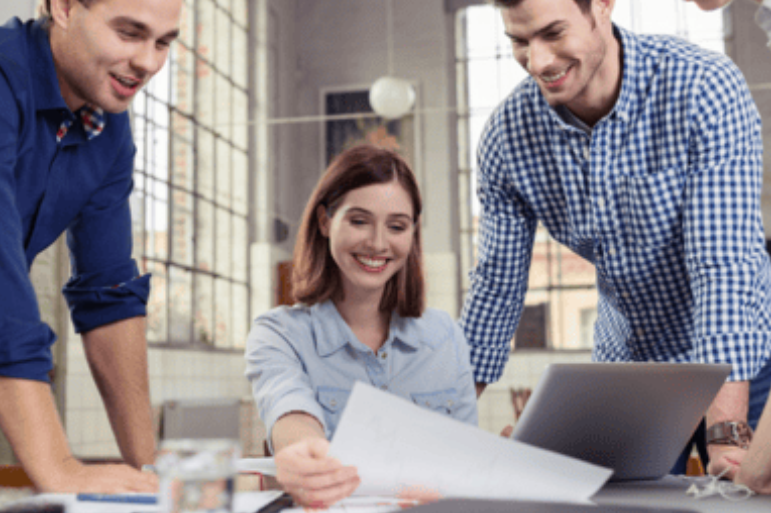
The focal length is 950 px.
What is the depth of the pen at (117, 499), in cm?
86.8
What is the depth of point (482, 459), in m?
0.817
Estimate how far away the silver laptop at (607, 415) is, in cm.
99.1
